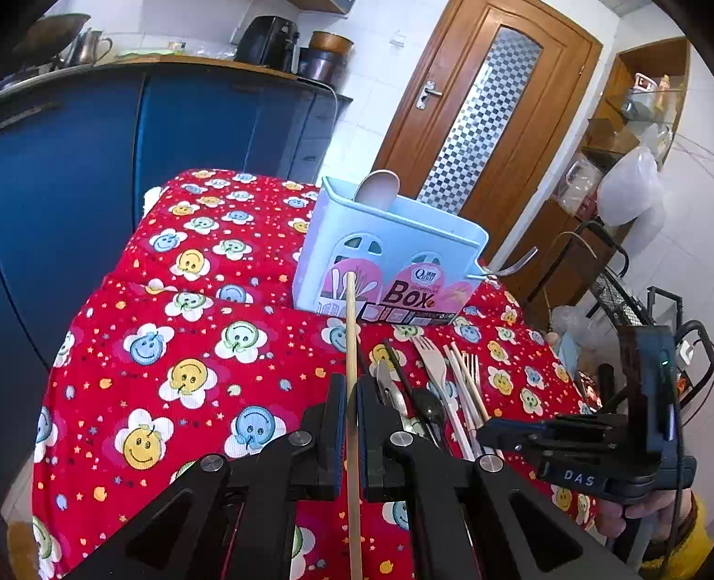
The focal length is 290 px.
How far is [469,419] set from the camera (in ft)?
0.70

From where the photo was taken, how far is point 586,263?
490 mm

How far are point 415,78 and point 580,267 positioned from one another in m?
1.29

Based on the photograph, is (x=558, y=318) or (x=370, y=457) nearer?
(x=370, y=457)

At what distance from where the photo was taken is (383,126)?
1.39 m

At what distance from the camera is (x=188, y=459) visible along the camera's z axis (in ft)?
0.40

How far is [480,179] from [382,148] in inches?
22.16

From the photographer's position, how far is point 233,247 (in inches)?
11.08

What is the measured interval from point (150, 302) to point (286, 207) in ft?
0.83

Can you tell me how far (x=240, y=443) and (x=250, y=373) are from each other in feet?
0.17

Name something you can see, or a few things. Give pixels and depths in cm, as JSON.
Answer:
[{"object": "light blue utensil box", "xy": [392, 249], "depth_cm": 22.9}, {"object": "wooden door", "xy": [489, 106], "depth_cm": 117.1}, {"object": "wooden chopstick", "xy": [350, 315], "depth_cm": 14.5}]

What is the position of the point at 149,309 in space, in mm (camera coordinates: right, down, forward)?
(-165, 13, 185)

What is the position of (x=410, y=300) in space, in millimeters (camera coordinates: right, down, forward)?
(51, 10, 270)

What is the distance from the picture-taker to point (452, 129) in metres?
1.30

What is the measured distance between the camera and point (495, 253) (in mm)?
1568

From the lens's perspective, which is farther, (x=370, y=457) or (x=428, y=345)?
(x=428, y=345)

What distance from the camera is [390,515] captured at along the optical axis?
13.6 centimetres

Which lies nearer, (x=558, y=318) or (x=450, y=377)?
(x=450, y=377)
